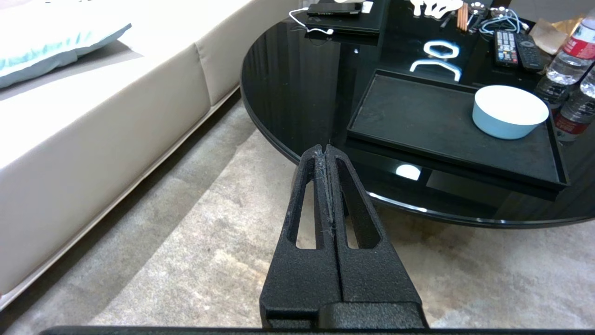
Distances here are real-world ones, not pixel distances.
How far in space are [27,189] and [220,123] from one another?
756 millimetres

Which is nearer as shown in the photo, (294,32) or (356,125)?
(356,125)

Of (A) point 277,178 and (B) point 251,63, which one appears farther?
(A) point 277,178

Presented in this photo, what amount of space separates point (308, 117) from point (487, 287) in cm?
67.4

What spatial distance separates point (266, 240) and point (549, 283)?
2.604 ft

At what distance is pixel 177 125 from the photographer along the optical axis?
1.02 metres

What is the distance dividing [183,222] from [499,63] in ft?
3.28

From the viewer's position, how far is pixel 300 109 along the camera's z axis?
635mm

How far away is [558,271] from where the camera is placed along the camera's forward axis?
84.0cm

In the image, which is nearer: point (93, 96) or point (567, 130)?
point (567, 130)

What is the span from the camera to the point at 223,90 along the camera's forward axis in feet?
3.99

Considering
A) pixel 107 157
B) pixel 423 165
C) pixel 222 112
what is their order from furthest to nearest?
pixel 222 112 → pixel 107 157 → pixel 423 165

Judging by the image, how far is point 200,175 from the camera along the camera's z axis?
1.12 meters

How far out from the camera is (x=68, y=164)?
0.70 m

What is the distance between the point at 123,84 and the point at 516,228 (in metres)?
0.89

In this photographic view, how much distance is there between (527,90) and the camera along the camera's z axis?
0.68 meters

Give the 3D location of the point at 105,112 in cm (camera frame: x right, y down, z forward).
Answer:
(-48.1, -15.8, 74.3)

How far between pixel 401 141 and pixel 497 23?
2.312 ft

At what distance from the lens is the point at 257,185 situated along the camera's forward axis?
1071mm

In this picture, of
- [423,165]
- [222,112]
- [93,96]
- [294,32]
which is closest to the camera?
[423,165]

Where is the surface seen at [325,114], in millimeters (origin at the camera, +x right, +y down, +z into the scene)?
(55, -125, 620)

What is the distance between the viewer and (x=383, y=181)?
1.619 feet

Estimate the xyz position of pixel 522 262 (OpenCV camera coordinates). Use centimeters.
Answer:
(63.7, 24.4, 85.8)
